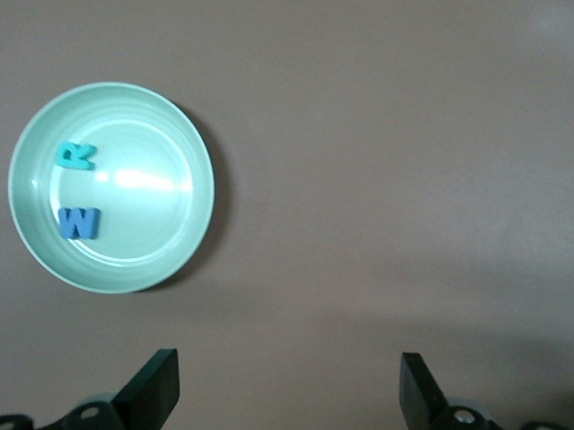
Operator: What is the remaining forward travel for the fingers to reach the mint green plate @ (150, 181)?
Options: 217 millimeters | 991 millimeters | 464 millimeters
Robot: 217 millimeters
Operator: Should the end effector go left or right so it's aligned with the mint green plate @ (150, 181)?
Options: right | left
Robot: left
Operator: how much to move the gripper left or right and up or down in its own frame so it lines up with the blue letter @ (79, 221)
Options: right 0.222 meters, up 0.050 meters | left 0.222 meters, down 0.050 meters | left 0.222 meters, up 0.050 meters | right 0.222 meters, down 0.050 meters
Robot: left 0.222 meters, up 0.050 meters
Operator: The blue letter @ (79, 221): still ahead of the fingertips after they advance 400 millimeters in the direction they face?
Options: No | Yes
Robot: No
